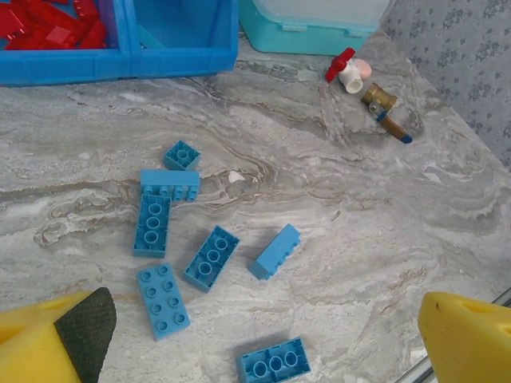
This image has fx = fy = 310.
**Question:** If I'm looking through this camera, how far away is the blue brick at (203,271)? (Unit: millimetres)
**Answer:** 323 millimetres

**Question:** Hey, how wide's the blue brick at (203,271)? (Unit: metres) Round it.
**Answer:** 0.03 metres

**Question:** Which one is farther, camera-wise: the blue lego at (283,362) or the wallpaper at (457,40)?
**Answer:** the wallpaper

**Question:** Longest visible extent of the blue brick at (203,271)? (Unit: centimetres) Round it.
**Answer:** 7 centimetres

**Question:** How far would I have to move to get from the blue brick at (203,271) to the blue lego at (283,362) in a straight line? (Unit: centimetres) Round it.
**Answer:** 12 centimetres

